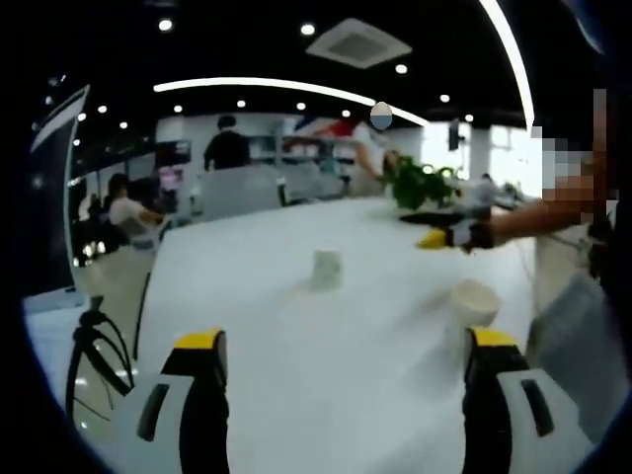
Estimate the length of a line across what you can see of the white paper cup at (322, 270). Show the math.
Actual size ~ 6.0 cm
Edge pixels: (312, 270), (342, 270)
Size in pixels = 342 - 312 = 30 px
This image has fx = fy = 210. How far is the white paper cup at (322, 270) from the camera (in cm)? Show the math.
Distance = focal length * actual size / size in pixels = 210 * 6.0 / 30 = 42.0 cm
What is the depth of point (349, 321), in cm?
33.6
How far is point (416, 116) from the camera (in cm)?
490.6
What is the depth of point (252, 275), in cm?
47.0
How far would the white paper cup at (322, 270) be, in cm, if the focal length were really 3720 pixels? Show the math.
Distance = focal length * actual size / size in pixels = 3720 * 6.0 / 30 = 744.0 cm
